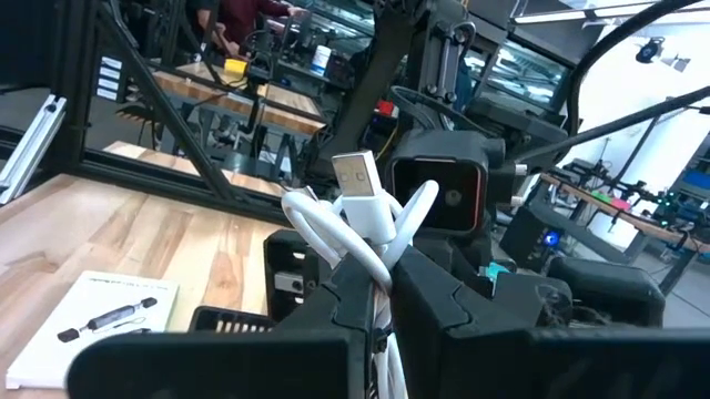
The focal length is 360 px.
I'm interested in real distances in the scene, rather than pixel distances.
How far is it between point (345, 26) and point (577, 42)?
361.0 cm

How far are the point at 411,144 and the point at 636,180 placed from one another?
14.842ft

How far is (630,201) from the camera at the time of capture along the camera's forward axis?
10.760 feet

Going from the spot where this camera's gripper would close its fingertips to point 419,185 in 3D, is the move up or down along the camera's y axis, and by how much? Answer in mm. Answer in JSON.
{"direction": "up", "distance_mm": 24}

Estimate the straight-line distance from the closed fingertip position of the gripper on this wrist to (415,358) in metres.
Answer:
0.035

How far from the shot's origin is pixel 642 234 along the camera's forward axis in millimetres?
2843

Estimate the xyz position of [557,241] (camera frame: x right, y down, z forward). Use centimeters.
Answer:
(189.7, 40.6, 332.8)

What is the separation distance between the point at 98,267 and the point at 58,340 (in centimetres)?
11.5

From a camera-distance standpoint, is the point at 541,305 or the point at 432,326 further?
the point at 541,305

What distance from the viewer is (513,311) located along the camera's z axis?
0.472 feet

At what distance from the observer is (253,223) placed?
0.574 m

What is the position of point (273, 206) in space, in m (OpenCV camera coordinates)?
(-0.133, 0.016, 0.606)

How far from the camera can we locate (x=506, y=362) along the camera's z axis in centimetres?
4.4

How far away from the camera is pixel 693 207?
9.822 ft

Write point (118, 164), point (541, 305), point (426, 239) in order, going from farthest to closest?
point (118, 164) → point (426, 239) → point (541, 305)

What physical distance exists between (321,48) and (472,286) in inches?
121.78

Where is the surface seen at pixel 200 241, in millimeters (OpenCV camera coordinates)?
(-202, 58, 476)

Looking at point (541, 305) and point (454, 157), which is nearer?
point (541, 305)

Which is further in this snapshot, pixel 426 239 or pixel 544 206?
pixel 544 206

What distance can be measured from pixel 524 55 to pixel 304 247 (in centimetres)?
583.1

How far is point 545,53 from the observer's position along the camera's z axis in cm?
503.3

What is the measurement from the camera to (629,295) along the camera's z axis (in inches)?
5.64

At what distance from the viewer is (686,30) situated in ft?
13.335

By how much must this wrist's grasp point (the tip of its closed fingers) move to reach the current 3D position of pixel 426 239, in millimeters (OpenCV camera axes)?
(29, 4, 84)

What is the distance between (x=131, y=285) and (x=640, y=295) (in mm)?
381

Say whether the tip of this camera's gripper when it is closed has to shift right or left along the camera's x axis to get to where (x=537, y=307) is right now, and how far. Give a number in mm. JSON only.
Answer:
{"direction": "right", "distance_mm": 63}

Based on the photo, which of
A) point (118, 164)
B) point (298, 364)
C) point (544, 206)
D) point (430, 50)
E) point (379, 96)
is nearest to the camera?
point (298, 364)
